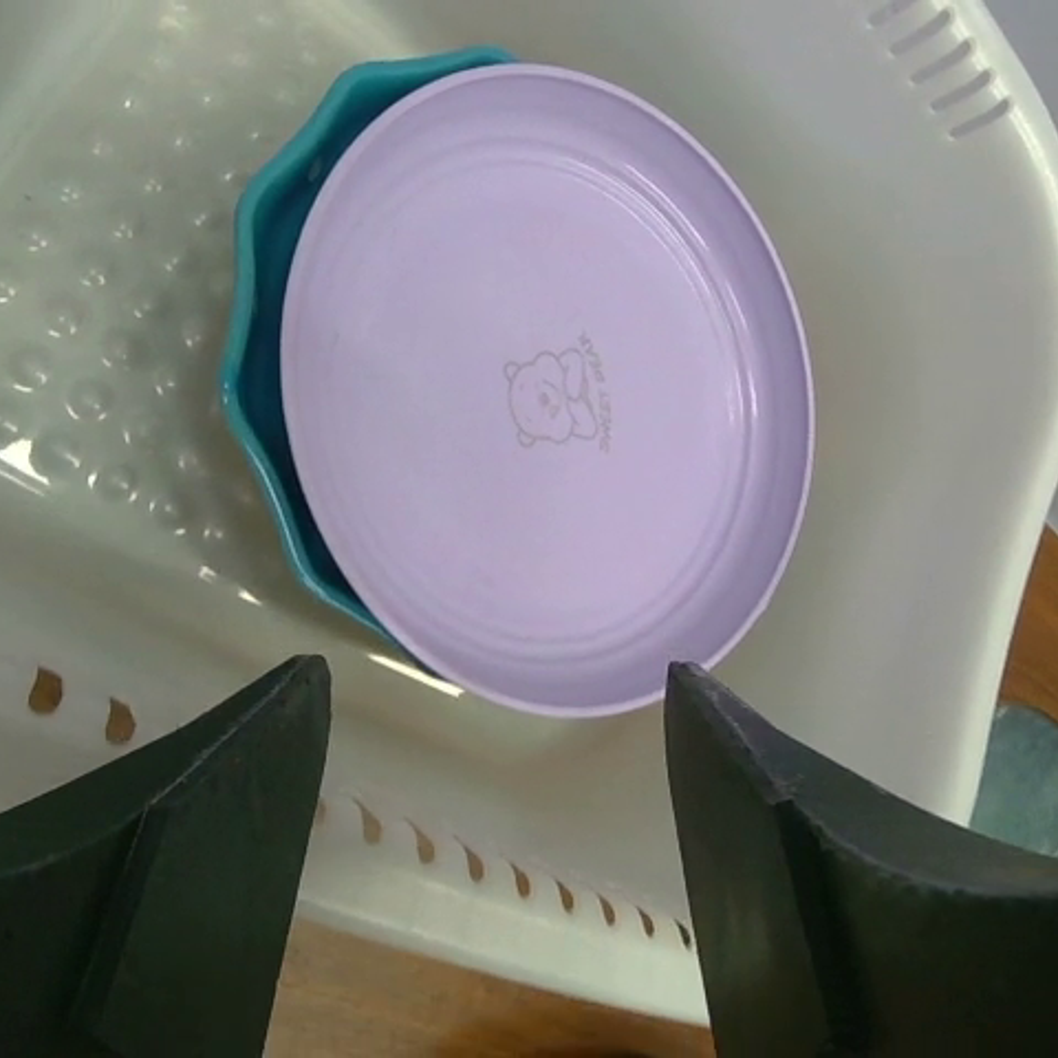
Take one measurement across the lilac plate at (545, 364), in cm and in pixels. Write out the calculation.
Physical span ≈ 19.4 cm
Edge pixels: (490, 69), (604, 712)
Span in the image = √((604 − 490)² + (712 − 69)²) = 653 px
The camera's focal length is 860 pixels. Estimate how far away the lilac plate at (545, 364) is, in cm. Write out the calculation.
Depth = focal length × physical span / span in the image = 860 × 19.4 / 653 = 25.5 cm
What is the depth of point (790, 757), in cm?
9.9
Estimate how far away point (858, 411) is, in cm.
32.9
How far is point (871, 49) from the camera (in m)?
0.261
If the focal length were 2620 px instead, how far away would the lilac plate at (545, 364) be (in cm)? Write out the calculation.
Depth = focal length × physical span / span in the image = 2620 × 19.4 / 653 = 77.8 cm
